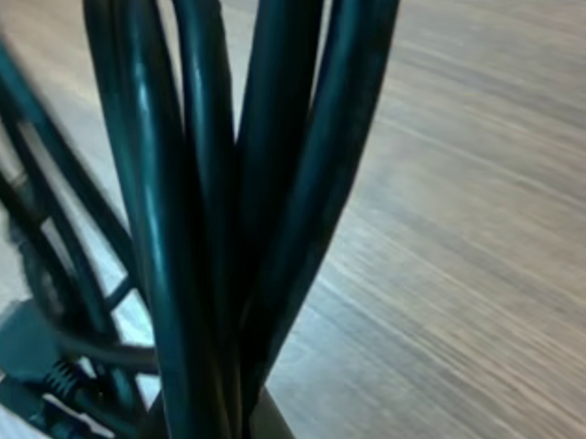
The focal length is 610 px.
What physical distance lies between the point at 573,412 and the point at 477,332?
47mm

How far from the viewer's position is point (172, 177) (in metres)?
0.062

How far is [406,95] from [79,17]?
284 mm

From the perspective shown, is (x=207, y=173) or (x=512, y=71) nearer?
(x=207, y=173)

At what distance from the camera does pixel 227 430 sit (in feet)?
0.222

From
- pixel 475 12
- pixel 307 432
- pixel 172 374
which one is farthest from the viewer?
pixel 475 12

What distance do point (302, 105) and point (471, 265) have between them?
0.253m

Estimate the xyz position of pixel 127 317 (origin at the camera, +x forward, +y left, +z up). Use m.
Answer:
(0.309, 0.087, -0.051)

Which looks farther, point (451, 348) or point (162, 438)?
point (451, 348)

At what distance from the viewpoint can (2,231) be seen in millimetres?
361

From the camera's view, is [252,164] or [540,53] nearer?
[252,164]

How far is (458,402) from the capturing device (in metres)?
0.269

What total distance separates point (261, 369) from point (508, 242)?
254 millimetres

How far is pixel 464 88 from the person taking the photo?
36.6 centimetres

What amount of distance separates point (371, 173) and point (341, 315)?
86 millimetres

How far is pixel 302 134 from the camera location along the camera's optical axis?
0.068 meters

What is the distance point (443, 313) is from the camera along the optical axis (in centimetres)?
29.2

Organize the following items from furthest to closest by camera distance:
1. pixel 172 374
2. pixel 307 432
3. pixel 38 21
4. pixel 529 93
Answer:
pixel 38 21
pixel 529 93
pixel 307 432
pixel 172 374

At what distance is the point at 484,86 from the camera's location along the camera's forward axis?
364 millimetres

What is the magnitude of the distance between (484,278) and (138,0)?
0.860 ft

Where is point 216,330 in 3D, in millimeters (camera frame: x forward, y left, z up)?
(67, 9, -12)

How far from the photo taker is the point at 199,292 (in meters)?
0.065

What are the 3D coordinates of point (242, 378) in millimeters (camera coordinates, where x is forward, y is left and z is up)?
(75, 6, -19)
